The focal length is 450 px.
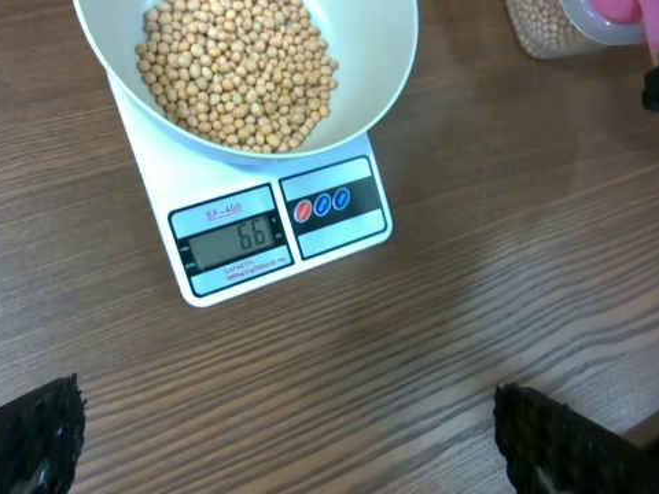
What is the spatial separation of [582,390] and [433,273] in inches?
6.68

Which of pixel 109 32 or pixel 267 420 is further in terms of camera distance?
pixel 267 420

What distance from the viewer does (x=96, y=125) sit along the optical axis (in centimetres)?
27.1

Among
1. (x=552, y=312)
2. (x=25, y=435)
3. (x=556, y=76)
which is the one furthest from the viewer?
(x=556, y=76)

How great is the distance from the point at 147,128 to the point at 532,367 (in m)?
0.34

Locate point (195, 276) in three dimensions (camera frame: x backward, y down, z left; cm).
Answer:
(-26.9, 1.8, 8.3)

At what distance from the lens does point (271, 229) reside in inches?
11.31

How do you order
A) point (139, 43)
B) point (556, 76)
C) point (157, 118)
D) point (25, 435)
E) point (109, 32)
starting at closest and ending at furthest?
point (25, 435) < point (157, 118) < point (109, 32) < point (139, 43) < point (556, 76)

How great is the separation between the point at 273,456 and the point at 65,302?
0.537ft

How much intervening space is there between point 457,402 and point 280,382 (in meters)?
0.14

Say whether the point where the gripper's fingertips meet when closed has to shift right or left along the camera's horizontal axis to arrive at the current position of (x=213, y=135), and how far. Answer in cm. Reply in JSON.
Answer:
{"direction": "left", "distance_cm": 5.8}

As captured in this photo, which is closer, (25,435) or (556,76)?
(25,435)

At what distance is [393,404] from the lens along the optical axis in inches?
12.71

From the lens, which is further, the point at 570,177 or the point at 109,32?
the point at 570,177

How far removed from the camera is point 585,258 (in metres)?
0.40

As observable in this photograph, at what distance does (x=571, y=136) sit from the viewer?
40.7 centimetres

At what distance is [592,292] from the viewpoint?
0.40 meters

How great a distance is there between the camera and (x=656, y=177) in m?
0.44

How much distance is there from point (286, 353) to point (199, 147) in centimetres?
15.3

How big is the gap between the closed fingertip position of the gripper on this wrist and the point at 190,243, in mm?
193

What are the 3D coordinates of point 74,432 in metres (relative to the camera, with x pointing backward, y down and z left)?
(-0.089, 0.039, 0.053)

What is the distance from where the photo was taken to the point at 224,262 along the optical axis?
0.28m

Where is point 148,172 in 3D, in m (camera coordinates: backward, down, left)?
(-0.260, -0.045, 0.108)

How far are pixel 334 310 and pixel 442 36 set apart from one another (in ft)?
0.79

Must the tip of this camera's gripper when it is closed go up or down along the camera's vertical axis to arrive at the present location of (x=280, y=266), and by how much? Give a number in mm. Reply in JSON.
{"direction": "up", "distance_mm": 21}

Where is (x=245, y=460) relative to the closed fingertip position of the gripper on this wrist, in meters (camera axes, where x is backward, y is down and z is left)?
(-0.189, 0.104, 0.048)

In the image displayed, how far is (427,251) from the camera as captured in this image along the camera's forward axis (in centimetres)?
34.5
